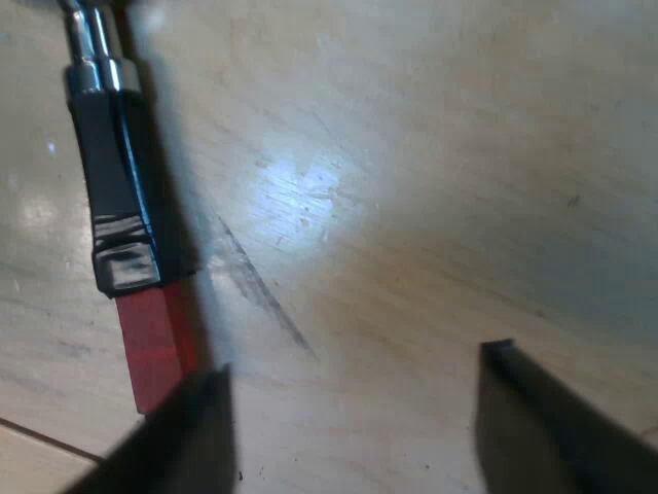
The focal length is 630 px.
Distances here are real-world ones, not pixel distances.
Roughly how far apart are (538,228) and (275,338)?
111 millimetres

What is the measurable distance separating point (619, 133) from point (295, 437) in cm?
17.1

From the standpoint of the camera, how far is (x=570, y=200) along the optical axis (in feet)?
0.770

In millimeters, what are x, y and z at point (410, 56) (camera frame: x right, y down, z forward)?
(27, -75, 233)

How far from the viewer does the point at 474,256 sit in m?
0.241

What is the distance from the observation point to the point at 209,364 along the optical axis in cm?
25.7

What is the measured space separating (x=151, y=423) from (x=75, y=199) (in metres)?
0.182

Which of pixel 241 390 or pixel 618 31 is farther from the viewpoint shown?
pixel 241 390

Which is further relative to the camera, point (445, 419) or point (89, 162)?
point (445, 419)

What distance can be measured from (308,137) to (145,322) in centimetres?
9.2

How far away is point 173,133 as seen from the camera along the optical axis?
24.5cm

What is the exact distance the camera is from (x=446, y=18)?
23.0 cm

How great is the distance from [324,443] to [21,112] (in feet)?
0.586

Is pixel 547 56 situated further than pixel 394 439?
No

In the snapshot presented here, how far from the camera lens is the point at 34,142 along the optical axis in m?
0.251

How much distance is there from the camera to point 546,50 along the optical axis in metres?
0.228

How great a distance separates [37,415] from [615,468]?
25.3 centimetres

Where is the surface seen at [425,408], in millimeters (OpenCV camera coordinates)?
(35, 60, 251)

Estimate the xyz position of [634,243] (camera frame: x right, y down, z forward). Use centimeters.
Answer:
(11.0, -0.6, 23.5)

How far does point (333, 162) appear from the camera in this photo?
241 mm

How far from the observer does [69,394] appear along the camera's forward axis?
10.41 inches
